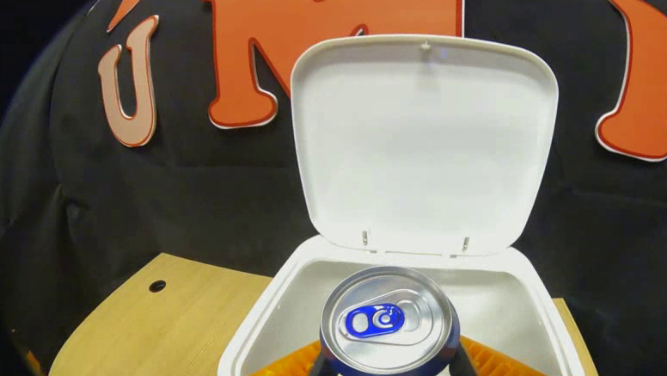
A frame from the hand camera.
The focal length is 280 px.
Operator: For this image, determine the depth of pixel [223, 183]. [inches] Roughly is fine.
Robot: 17 in
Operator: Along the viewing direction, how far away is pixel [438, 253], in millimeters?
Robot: 212 mm
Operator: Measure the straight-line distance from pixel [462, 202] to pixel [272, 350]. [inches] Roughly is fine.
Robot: 7 in
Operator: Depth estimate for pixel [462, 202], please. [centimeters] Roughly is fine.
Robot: 19 cm
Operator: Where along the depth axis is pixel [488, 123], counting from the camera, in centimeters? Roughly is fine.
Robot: 16 cm
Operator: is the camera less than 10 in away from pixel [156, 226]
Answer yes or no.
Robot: no
